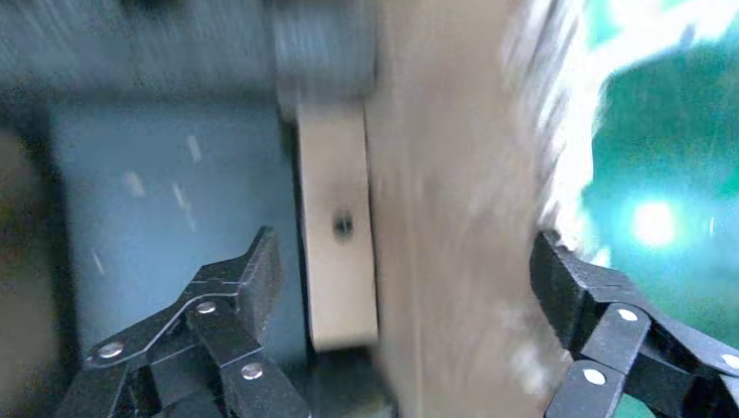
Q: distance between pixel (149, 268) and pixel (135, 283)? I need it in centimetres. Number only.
1.5
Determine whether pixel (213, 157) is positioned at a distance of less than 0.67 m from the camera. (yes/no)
yes
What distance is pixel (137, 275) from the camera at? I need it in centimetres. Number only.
33.4
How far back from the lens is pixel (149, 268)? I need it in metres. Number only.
0.335
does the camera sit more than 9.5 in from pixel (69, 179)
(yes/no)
yes
